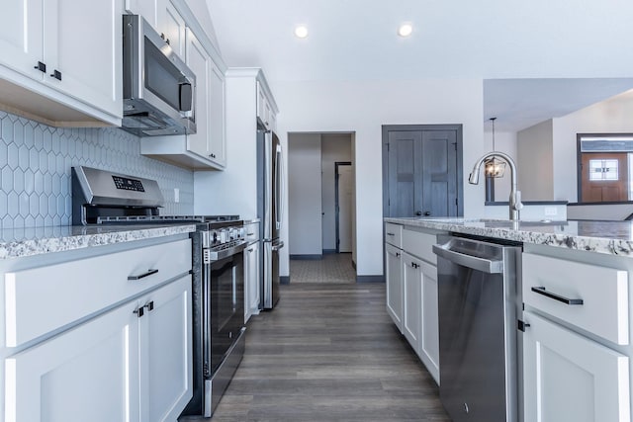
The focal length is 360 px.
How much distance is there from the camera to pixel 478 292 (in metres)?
1.24

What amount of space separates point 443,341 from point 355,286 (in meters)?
3.09

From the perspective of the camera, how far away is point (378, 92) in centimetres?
492

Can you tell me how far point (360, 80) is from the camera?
490 centimetres

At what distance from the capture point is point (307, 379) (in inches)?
80.4

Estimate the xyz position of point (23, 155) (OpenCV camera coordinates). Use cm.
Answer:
(-119, -22, 148)

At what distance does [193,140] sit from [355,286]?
289 centimetres

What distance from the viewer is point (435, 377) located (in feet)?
5.70

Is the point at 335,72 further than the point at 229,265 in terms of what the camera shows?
Yes

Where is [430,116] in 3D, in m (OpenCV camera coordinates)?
(1.54, -1.28, 4.93)

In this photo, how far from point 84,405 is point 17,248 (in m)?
0.47

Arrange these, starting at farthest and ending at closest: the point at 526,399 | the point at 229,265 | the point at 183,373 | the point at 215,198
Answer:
the point at 215,198 → the point at 229,265 → the point at 183,373 → the point at 526,399

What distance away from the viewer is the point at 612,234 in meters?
0.84

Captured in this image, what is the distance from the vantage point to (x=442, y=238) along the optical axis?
1.63m

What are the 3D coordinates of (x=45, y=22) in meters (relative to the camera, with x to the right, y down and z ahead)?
(-0.87, -0.61, 1.17)

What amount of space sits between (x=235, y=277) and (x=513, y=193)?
1.60m

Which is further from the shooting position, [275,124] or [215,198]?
[275,124]

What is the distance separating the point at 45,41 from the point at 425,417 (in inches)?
81.5

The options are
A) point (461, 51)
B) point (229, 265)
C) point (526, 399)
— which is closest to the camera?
point (526, 399)

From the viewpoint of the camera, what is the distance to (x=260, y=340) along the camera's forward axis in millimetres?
2664

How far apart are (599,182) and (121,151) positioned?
8.72m

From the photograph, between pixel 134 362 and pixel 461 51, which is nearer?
pixel 134 362

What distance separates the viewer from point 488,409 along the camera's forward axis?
1175 mm
